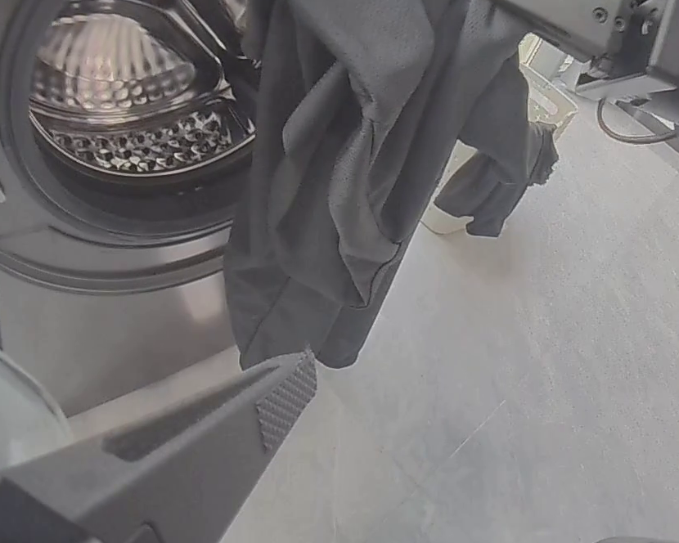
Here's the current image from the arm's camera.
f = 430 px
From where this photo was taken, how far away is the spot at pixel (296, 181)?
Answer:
8.2 inches.
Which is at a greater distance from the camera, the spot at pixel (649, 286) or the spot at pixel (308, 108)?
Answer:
The spot at pixel (649, 286).
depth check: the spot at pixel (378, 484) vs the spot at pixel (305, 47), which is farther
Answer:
The spot at pixel (378, 484).
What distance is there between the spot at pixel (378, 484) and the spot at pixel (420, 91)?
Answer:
24.3 inches.
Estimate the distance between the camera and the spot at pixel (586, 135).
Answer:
63.6 inches.
